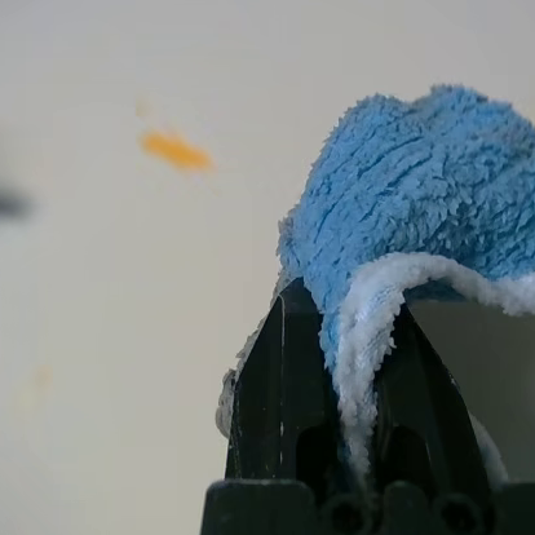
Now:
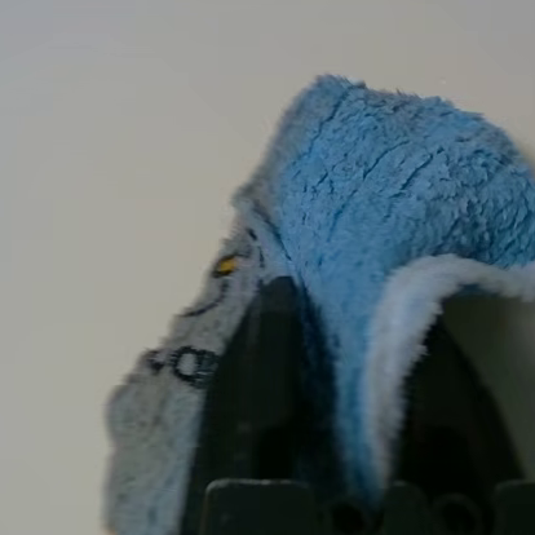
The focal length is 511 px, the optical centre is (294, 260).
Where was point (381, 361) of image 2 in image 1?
moved
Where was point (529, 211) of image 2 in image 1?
moved
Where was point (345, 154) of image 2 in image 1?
moved
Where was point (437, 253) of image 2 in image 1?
moved
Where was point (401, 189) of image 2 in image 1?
moved
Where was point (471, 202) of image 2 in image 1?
moved
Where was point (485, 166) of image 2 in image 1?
moved
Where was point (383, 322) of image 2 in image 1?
moved
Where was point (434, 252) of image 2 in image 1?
moved
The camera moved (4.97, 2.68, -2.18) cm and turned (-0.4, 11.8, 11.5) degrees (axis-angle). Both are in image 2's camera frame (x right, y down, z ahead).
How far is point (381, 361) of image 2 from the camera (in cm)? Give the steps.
In image 1: it moved, so can't triangulate
Depth by eye ≈ 9.2 cm
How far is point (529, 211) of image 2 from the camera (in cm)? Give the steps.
In image 1: it moved, so can't triangulate
Depth by eye ≈ 11.3 cm
